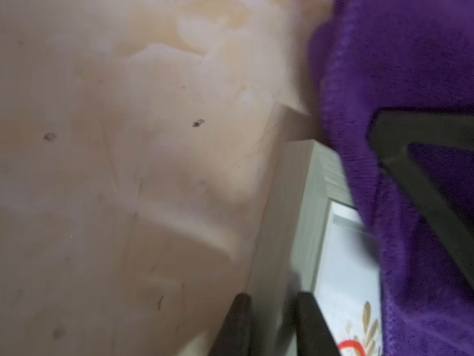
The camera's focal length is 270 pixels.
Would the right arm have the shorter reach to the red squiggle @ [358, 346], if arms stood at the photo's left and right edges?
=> yes
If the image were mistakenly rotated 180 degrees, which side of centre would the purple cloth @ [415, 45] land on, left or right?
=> left
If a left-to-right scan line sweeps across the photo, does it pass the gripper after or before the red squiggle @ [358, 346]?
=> before
